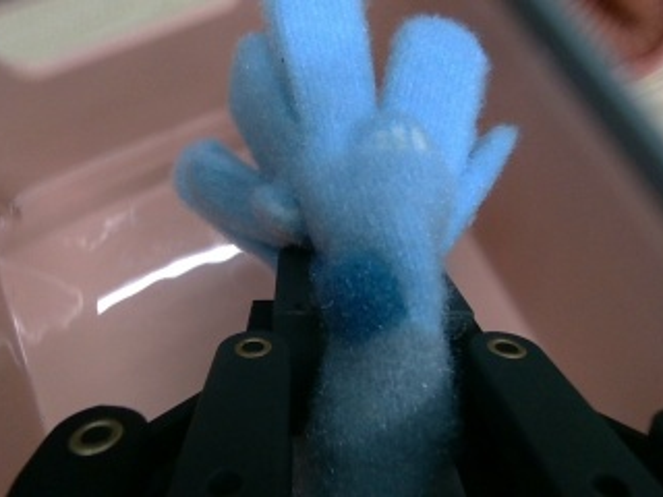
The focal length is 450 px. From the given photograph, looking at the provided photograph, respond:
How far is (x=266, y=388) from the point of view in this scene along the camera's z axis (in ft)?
0.205

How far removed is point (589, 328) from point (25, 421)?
0.195 metres

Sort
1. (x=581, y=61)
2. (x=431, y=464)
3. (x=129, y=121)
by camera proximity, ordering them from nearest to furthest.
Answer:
1. (x=431, y=464)
2. (x=581, y=61)
3. (x=129, y=121)

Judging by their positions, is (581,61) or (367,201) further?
(581,61)

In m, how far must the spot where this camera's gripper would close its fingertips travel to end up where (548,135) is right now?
0.071

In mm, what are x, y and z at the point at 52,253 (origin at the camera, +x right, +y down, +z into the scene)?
(-112, 2, 176)

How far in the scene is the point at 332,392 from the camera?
75 mm

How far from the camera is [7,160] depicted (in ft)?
0.502

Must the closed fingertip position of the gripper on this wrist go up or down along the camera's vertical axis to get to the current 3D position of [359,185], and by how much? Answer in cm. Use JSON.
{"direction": "up", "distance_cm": 1.9}

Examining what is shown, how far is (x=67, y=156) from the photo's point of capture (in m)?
0.166

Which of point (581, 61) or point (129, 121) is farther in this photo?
point (129, 121)

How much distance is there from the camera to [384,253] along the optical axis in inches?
3.13

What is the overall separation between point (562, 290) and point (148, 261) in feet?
0.503

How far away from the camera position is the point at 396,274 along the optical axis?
79 millimetres

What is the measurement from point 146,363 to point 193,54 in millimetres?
115

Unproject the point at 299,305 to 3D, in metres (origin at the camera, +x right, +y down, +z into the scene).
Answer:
(-0.006, 0.010, 0.082)

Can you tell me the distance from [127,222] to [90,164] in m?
0.027

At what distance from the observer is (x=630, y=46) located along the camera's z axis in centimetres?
19.0

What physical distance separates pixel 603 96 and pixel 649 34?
106 millimetres

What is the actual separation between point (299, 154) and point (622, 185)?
84mm

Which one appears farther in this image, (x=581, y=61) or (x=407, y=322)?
(x=581, y=61)

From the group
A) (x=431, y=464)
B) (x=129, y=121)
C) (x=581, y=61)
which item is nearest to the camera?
(x=431, y=464)

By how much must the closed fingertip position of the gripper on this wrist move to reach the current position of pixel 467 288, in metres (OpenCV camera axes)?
(0.049, 0.009, 0.069)

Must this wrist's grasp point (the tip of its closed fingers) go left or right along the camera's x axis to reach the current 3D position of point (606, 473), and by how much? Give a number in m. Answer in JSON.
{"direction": "right", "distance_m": 0.025}

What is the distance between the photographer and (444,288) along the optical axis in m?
0.084

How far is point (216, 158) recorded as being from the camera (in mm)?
106

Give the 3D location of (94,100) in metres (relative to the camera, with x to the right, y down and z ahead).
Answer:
(-0.082, -0.051, 0.151)
